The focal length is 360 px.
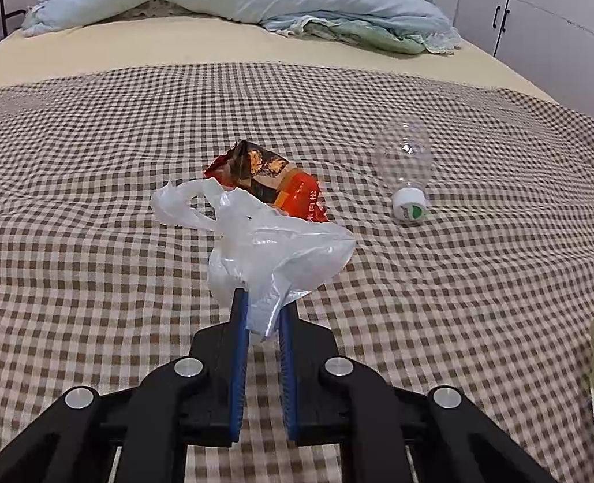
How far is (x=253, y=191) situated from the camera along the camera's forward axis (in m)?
0.257

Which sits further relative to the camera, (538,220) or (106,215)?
(538,220)

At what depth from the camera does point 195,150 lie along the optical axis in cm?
35.2

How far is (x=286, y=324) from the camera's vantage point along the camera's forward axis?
9.9cm

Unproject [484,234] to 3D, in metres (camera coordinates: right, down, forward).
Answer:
(0.183, -0.004, 0.314)

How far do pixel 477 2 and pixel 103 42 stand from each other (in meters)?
1.766

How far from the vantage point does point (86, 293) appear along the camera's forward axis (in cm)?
21.4

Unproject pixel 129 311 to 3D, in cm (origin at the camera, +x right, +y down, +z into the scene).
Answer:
(-10.9, 4.8, 21.3)

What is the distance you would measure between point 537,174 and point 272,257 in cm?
47.5

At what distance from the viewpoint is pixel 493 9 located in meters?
1.276

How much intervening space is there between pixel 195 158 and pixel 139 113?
15.0 centimetres

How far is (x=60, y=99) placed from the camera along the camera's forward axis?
425 millimetres

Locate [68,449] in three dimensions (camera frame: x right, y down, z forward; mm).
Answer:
(-40, 40, 47)

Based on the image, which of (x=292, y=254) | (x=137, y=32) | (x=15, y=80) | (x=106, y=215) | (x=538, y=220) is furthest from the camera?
(x=137, y=32)

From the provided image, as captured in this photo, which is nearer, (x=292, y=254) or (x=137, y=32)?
(x=292, y=254)

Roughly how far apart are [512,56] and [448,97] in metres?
1.143

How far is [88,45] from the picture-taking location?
25.58 inches

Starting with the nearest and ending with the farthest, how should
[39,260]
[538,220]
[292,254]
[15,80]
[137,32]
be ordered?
[292,254] → [39,260] → [538,220] → [15,80] → [137,32]

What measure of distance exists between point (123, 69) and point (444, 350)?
606 millimetres

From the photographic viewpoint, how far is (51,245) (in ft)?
0.713

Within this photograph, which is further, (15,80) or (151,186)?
(15,80)

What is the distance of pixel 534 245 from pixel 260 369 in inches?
11.97

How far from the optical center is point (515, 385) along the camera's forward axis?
0.205m
